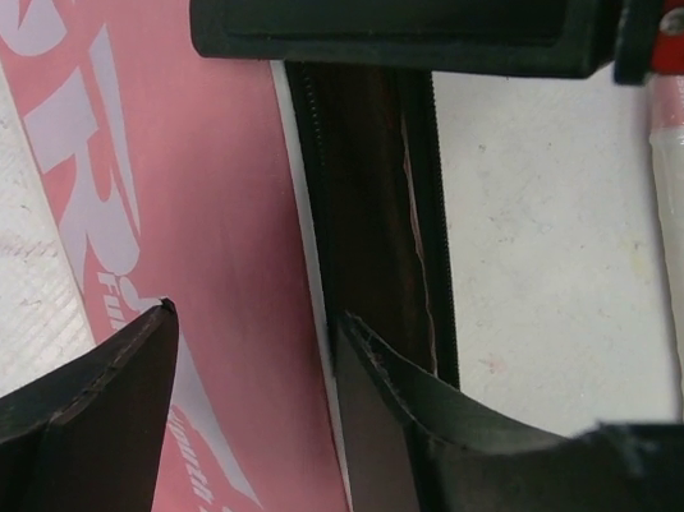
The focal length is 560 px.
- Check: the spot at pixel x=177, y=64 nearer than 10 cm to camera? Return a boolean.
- false
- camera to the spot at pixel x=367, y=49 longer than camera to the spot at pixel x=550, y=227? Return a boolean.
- false
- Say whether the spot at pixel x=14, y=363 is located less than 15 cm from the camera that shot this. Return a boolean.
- false
